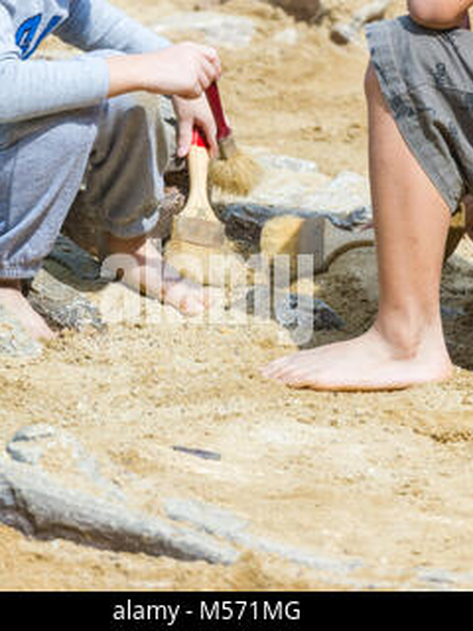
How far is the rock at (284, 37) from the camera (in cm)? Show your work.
Edge pixels: (273, 36), (299, 36)
Physical span ≈ 13.8 cm
Span in the image = 299 - 273 = 26 px
Focal length ≈ 1270 px
Distance from the camera = focal length · physical span / span in the image = 1270 · 13.8 / 26 = 674.1 cm
